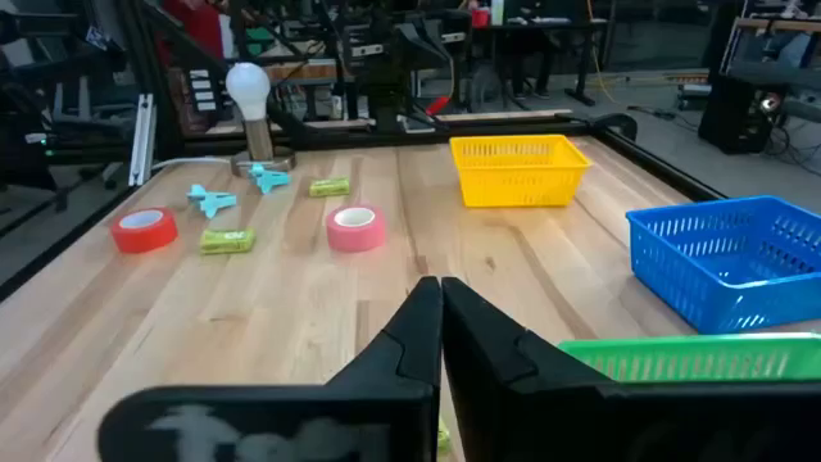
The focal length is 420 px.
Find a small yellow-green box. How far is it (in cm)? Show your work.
Pixel: (218, 241)
Opposite edges: (200, 242), (253, 240)
Apparent span = √((253 - 200)² + (242 - 240)²) = 53 px
Physical span ≈ 5.3 cm
Distance from the camera = focal length × physical span / apparent span = 420 × 5.3 / 53 = 42.0 cm
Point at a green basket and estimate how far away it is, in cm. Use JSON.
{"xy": [753, 357], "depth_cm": 23.0}
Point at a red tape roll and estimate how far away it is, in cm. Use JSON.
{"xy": [144, 231], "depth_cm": 43.4}
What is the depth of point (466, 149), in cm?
55.8
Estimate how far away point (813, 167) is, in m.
2.623
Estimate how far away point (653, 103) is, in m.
3.786
